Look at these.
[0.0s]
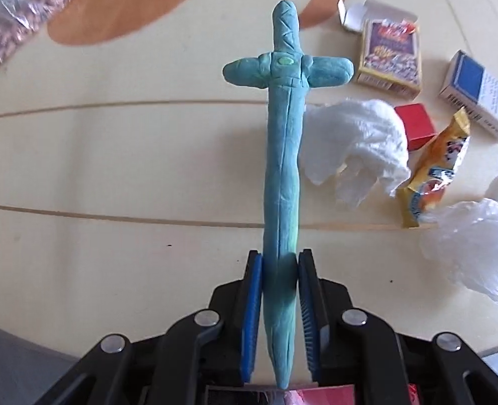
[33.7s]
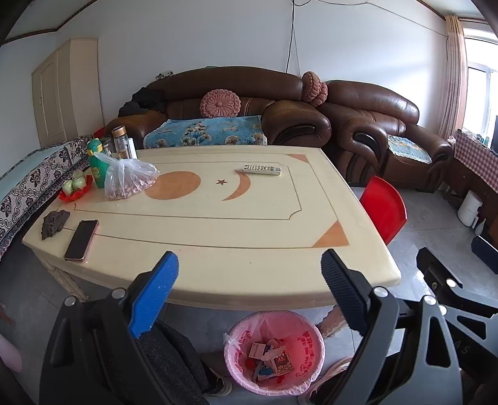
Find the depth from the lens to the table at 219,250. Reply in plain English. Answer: From where the picture was taken, the table at 219,250 is about 43.4cm away.
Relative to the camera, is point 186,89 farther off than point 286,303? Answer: Yep.
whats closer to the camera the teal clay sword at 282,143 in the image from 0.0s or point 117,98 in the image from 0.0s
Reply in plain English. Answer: When the teal clay sword at 282,143 in the image from 0.0s and point 117,98 in the image from 0.0s are compared by distance to the camera, the closer is the teal clay sword at 282,143 in the image from 0.0s.
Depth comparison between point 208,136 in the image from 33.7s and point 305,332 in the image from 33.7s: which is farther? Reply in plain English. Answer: Of point 208,136 in the image from 33.7s and point 305,332 in the image from 33.7s, the one with the larger depth is point 208,136 in the image from 33.7s.
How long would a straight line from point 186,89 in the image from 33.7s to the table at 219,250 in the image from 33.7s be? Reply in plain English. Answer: A string stretched from point 186,89 in the image from 33.7s to the table at 219,250 in the image from 33.7s would measure 184.1cm.
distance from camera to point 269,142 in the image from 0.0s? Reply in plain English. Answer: The depth of point 269,142 in the image from 0.0s is 12.4cm.
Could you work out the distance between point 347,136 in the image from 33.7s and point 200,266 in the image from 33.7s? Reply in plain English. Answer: The actual distance between point 347,136 in the image from 33.7s and point 200,266 in the image from 33.7s is close to 138.2cm.
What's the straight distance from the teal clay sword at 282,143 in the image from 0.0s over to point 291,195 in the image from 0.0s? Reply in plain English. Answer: The teal clay sword at 282,143 in the image from 0.0s and point 291,195 in the image from 0.0s sit about 2.1cm from each other.
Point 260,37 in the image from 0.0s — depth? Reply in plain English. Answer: The z-distance from the camera to point 260,37 in the image from 0.0s is 26.1cm.
